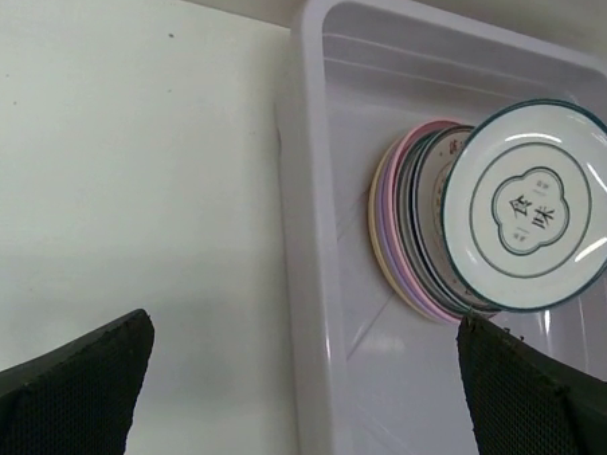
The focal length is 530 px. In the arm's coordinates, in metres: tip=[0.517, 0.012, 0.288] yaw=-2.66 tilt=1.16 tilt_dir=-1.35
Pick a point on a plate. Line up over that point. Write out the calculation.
Plate: pixel (532, 223)
Where the gripper would land: (126, 350)
Gap right in the picture ≈ 0.307 m
Gap up in the picture ≈ 0.113 m
Picture right, in the arm's axes = (cos(yaw), sin(yaw)) = (cos(-2.66), sin(-2.66)) = (-0.886, -0.463)
Picture up, in the arm's axes = (-sin(yaw), cos(yaw)) = (0.463, -0.886)
Move = gap right × picture right + gap up × picture up = 0.307 × (-0.886, -0.463) + 0.113 × (0.463, -0.886) = (-0.220, -0.242) m
Goal = tip + move = (0.517, 0.012) + (-0.220, -0.242) = (0.297, -0.230) m
Distance to move = √((-0.220)² + (-0.242)²) = 0.327 m
Already lined up (within 0.02 m)? 0.327 ≥ 0.02, so no
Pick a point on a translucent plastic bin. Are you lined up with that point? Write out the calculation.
Translucent plastic bin: pixel (380, 62)
Where the gripper would land: (126, 350)
Gap right in the picture ≈ 0.184 m
Gap up in the picture ≈ 0.253 m
Picture right, in the arm's axes = (cos(yaw), sin(yaw)) = (cos(-2.66), sin(-2.66)) = (-0.886, -0.463)
Picture up, in the arm's axes = (-sin(yaw), cos(yaw)) = (0.463, -0.886)
Move = gap right × picture right + gap up × picture up = 0.184 × (-0.886, -0.463) + 0.253 × (0.463, -0.886) = (-0.046, -0.309) m
Goal = tip + move = (0.517, 0.012) + (-0.046, -0.309) = (0.471, -0.297) m
Distance to move = √((-0.046)² + (-0.309)²) = 0.312 m
Lined up (within 0.02 m)? 0.312 ≥ 0.02, so no
